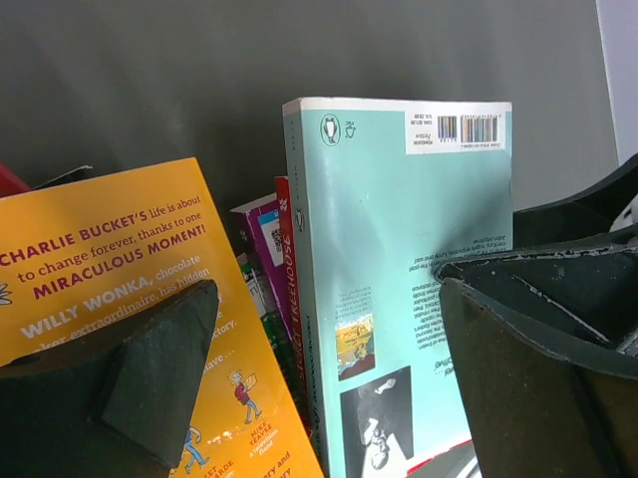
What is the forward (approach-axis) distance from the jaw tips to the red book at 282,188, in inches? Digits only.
2.3
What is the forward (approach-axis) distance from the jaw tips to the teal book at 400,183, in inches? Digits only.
2.3
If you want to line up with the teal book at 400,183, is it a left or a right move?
right
